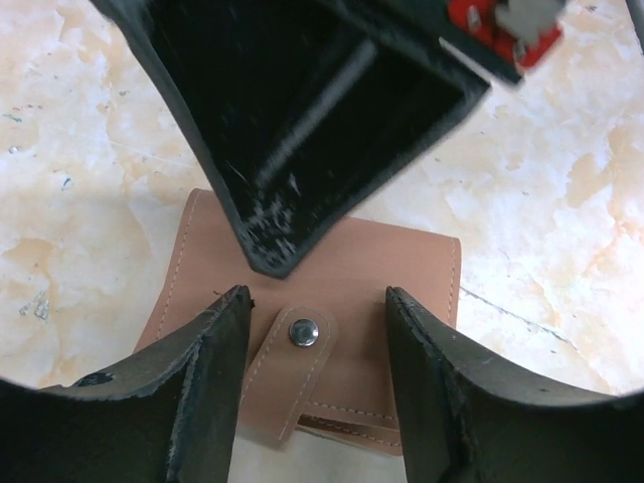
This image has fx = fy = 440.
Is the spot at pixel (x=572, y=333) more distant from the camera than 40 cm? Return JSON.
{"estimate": false}
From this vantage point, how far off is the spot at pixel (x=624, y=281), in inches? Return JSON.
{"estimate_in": 6.7}
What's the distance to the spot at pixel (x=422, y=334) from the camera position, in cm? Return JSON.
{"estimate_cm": 10.0}
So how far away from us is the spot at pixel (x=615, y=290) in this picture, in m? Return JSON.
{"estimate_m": 0.169}
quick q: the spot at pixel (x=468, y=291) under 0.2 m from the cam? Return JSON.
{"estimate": true}
